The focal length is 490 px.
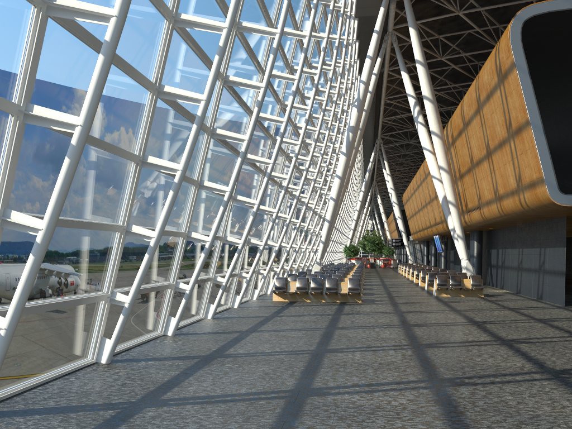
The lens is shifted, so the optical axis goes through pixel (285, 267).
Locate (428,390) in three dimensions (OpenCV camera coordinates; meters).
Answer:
(1.85, 1.59, 6.43)

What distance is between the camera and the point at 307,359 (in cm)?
826

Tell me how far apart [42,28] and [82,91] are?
1.05 metres

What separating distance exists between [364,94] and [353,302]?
36.2 ft

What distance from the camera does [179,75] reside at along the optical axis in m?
8.42

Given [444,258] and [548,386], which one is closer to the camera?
[548,386]

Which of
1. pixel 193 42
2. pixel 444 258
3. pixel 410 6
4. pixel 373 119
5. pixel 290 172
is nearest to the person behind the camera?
pixel 193 42

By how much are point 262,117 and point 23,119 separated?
8384 millimetres

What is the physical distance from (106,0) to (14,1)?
1.56m

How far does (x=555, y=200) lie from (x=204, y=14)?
10.1m

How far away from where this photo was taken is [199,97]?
758 cm

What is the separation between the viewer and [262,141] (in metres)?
14.7

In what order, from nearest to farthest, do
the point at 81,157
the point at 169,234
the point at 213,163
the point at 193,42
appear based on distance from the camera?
the point at 81,157 < the point at 193,42 < the point at 169,234 < the point at 213,163

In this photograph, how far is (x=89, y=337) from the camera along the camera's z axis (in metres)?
7.78

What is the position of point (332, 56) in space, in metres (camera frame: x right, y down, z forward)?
(2.11, -9.69, 22.52)

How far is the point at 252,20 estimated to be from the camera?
11.2 meters

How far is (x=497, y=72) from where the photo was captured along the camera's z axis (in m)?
14.6

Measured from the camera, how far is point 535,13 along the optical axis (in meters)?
13.1

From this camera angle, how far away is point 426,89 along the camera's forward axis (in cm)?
2282

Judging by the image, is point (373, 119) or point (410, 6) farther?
point (373, 119)

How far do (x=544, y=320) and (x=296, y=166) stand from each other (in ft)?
37.7

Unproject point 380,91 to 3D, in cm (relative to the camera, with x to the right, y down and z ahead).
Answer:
(744, -1397, 3894)

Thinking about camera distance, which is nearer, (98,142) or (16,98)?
(16,98)
